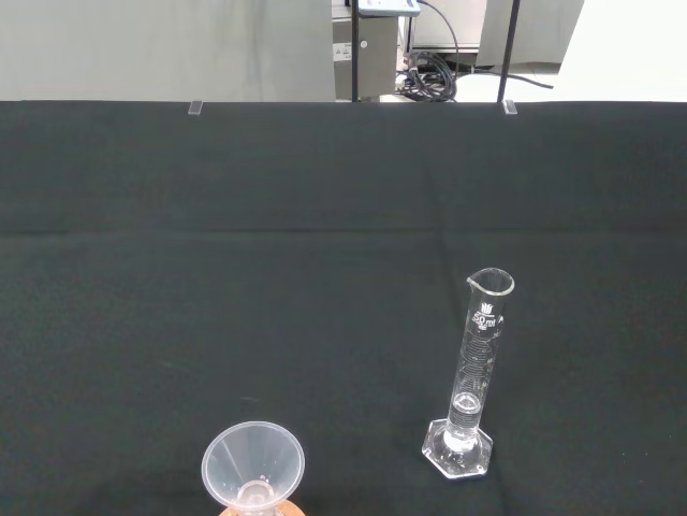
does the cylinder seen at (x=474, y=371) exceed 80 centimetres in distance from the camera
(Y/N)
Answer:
N
